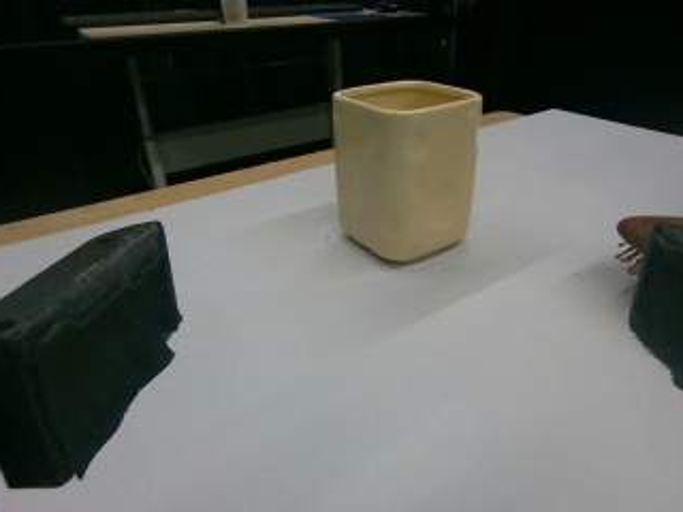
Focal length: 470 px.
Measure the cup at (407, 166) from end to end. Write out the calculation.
Real span ≈ 13.9 cm
Edges: (407, 82), (407, 263)
Apparent span = 263 − 82 = 181 px
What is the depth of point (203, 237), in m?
0.375
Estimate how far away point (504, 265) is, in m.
0.335
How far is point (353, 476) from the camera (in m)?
0.192
